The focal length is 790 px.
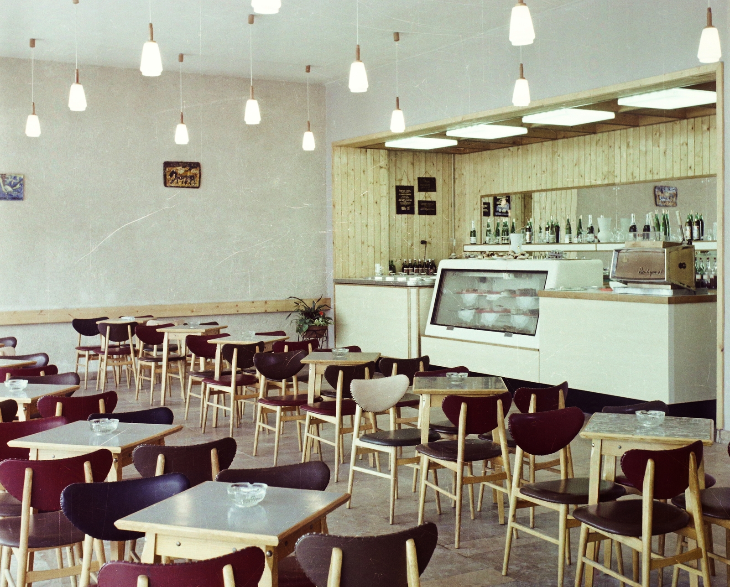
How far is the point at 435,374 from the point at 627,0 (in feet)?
12.2

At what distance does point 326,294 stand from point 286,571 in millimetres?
8843

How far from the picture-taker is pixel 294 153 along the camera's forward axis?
36.9 feet

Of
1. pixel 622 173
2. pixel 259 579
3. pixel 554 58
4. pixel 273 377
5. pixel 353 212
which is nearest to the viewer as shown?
pixel 259 579

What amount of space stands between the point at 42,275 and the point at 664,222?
24.2 ft

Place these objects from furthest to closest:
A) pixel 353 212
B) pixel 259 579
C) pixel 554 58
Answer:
pixel 353 212
pixel 554 58
pixel 259 579

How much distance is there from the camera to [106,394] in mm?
4680

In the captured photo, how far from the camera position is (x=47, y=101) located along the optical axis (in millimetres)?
9633

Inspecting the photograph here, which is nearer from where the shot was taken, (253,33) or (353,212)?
(253,33)

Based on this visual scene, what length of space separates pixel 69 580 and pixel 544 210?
336 inches

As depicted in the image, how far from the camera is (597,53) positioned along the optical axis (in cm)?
704

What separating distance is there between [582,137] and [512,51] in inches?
96.3

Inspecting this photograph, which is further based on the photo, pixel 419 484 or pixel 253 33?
pixel 253 33

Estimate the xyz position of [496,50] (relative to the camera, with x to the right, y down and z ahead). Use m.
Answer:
(1.36, -2.52, 8.20)

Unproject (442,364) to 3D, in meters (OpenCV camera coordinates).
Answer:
(0.89, 0.81, 9.08)

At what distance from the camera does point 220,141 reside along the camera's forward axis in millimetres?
10719

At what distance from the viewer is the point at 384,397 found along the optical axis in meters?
4.97

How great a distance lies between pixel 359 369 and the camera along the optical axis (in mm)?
5688

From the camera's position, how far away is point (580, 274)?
7.83m

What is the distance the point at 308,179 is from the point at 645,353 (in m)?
6.08

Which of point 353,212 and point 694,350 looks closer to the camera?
point 694,350

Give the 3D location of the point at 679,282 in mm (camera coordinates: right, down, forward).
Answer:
(2642, -96, 6656)

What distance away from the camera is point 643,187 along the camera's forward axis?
9.42 metres
